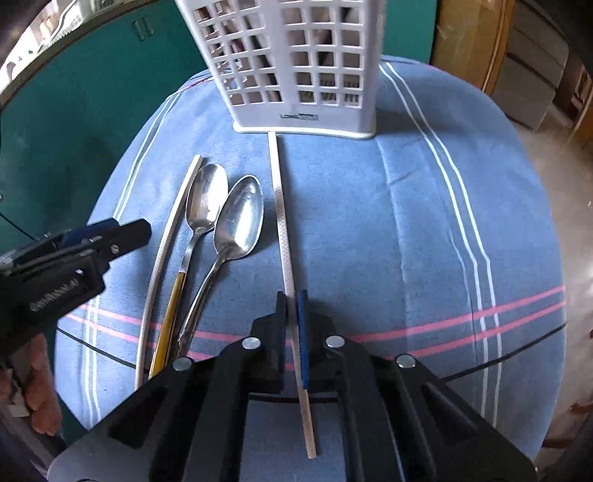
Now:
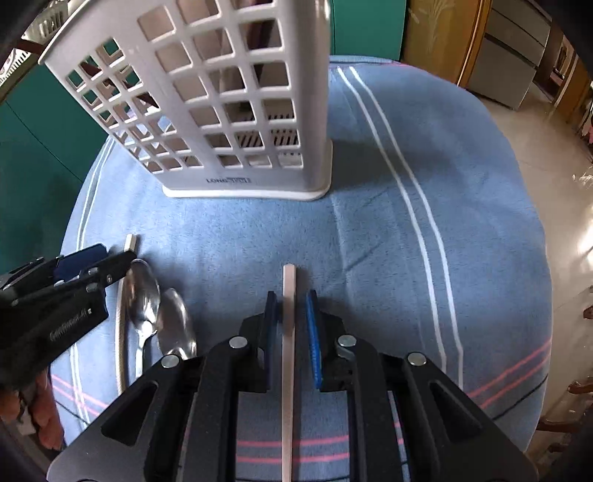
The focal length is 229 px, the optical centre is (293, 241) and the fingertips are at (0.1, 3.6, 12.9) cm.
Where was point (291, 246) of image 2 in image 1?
[346, 165]
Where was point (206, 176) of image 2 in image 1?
[282, 112]
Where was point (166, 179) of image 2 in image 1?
[243, 114]
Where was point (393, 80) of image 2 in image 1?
[421, 75]
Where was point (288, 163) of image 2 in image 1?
[350, 104]
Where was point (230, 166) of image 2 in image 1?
[305, 102]
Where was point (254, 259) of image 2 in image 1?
[316, 172]
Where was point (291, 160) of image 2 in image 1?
[352, 102]
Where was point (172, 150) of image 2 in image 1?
[262, 84]
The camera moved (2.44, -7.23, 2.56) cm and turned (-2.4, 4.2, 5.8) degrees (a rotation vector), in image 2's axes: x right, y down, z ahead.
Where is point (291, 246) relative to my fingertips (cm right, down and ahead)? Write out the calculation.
Same point in image 1: (346, 165)
Lens distortion: small
Without the rotation = (346, 165) rotated by (2.4, -4.2, -5.8) degrees = (321, 151)
Shift in y = 151 - 246 = -95 px
Pixels from centre = 151 - 241 = -90 px
Depth = (focal length * move down - pixels from centre * move ahead) / shift = (229 * (-7.23) - (-90) * 2.56) / (-95) = (-1655.67 - (-230.4)) / (-95) = -1425.27 / (-95) = 15.0 cm
Right of the camera = (x - centre x) * depth / focal length = (291 - 293) * 15.0 / 229 = -0.1 cm
Down from the camera = (y - centre y) * depth / focal length = (246 - 241) * 15.0 / 229 = 0.3 cm
From the fingertips = (right, down, depth) - fingertips = (-0.1, 0.3, 15.0) - (0.1, 3.6, 12.9) = (-0.2, -3.3, 2.1) cm
Would the fingertips close on that exact spot? no
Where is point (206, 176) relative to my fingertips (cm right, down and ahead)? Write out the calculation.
Same point in image 1: (282, 112)
Lens distortion: too large to triangulate
Depth by eye ≈ 14.2 cm
Right of the camera ≈ -5.8 cm
Down from the camera ≈ -4.3 cm
From the fingertips = (right, down, depth) - fingertips = (-5.8, -4.3, 14.2) - (0.1, 3.6, 12.9) = (-5.9, -7.9, 1.3) cm
Would the fingertips close on that exact spot? no
